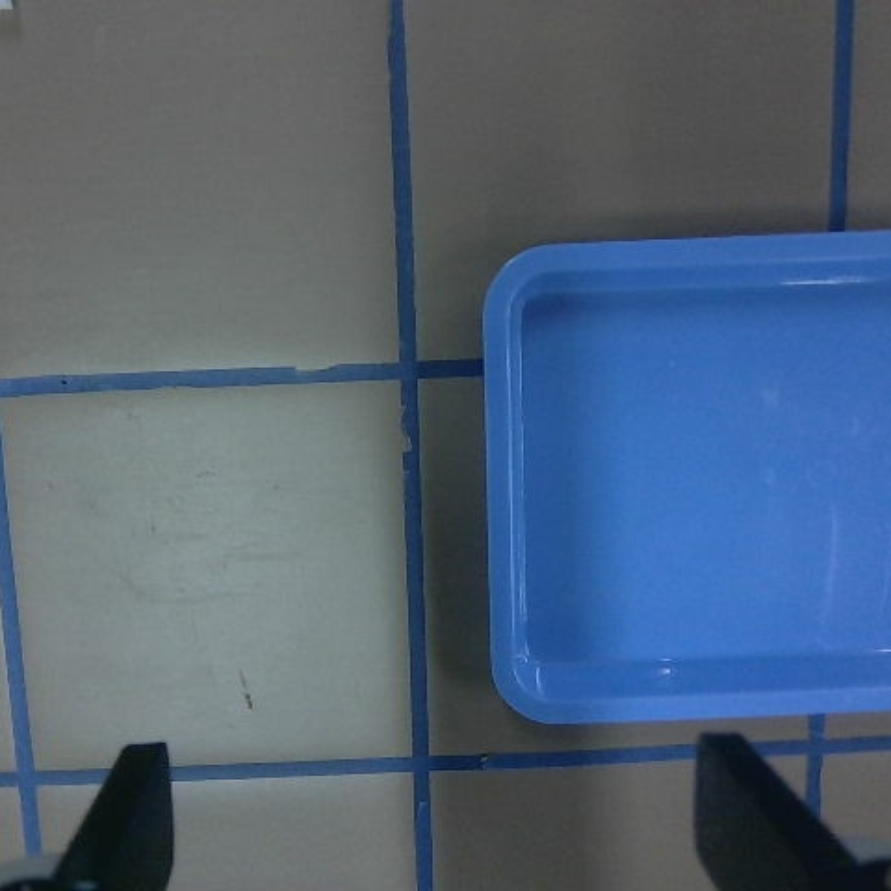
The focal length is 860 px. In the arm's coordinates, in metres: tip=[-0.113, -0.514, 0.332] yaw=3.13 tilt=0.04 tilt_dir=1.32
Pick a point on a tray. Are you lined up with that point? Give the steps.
Tray: at (719, 409)
Where the gripper would land: (387, 462)
Gap right in the picture ≈ 0.190 m
Gap up in the picture ≈ 0.030 m
Picture right, in the arm's axes = (cos(yaw), sin(yaw)) = (cos(3.13), sin(3.13)) = (-1.000, 0.012)
Picture up, in the arm's axes = (-sin(yaw), cos(yaw)) = (-0.012, -1.000)
Move = gap right × picture right + gap up × picture up = 0.190 × (-1.000, 0.012) + 0.030 × (-0.012, -1.000) = (-0.190, -0.028) m
Goal = tip + move = (-0.113, -0.514) + (-0.190, -0.028) = (-0.303, -0.542) m
Length of the move = √((-0.190)² + (-0.028)²) = 0.192 m
Lined up (within 0.02 m)? 0.192 ≥ 0.02, so no
